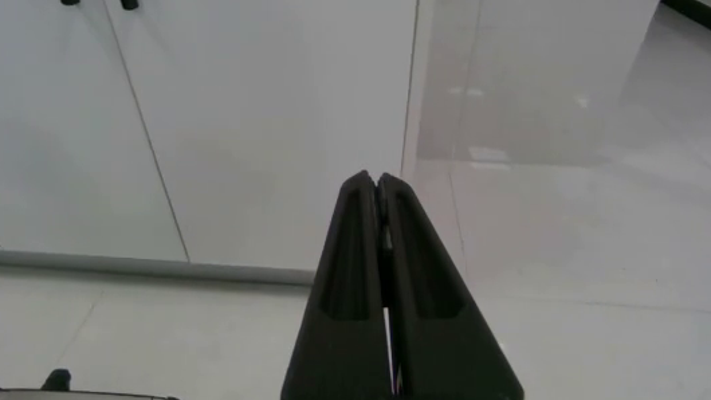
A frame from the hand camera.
1. What's the 3D distance point <149, 206> to point <126, 266>? [inches]
about 10.0 inches
2. Checking: how far is point <521, 43> from my camera right now? [inches]
about 45.8 inches
3. Where along the depth axis is point <664, 376>, counting from the camera? [inches]
about 31.1 inches
4. Is point <126, 266> nearer the camera than point <552, 169> is?
yes
